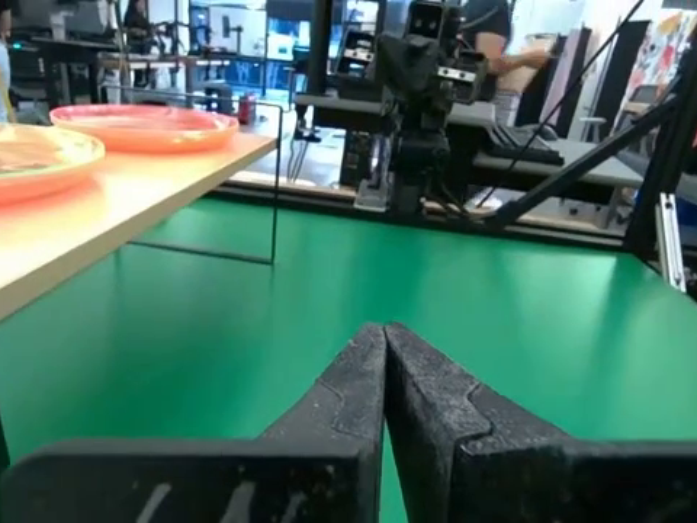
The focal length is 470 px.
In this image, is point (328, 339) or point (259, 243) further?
point (259, 243)

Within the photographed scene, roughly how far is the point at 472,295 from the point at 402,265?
10.3 centimetres

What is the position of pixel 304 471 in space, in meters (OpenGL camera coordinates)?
(-0.003, -0.016, -0.035)

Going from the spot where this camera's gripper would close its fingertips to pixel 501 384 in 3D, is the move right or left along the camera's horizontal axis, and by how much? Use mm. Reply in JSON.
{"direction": "right", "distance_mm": 122}

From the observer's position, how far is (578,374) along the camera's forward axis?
42.4 cm

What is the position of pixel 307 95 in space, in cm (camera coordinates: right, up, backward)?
(-10.2, 40.6, -114.8)

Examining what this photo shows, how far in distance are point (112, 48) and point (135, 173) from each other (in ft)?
14.596

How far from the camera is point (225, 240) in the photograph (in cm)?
62.6

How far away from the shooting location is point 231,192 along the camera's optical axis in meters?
0.792

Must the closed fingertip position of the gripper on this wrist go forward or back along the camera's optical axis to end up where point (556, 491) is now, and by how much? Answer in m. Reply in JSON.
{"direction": "back", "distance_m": 0.073}

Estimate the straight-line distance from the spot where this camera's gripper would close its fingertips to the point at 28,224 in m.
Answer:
0.197

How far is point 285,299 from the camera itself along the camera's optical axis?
1.623 feet

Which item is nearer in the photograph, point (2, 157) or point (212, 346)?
point (2, 157)

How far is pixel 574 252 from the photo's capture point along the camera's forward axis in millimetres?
739

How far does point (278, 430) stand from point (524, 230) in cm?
77.8

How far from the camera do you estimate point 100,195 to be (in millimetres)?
270

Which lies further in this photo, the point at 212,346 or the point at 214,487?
the point at 212,346

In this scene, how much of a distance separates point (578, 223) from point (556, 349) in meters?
0.487

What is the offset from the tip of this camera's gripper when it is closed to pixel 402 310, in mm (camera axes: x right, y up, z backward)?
(50, -32, -393)

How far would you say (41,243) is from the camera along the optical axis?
20.2cm

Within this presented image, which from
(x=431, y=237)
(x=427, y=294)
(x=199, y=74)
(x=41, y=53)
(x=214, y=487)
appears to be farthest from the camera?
(x=199, y=74)

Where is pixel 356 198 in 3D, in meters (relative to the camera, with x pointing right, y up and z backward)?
(0.013, 0.108, -0.809)

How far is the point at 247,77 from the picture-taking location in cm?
492.3

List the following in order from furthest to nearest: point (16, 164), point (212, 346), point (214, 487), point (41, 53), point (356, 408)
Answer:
point (41, 53)
point (212, 346)
point (16, 164)
point (356, 408)
point (214, 487)

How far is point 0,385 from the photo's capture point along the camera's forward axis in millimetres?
328

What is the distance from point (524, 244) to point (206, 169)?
1.799 feet
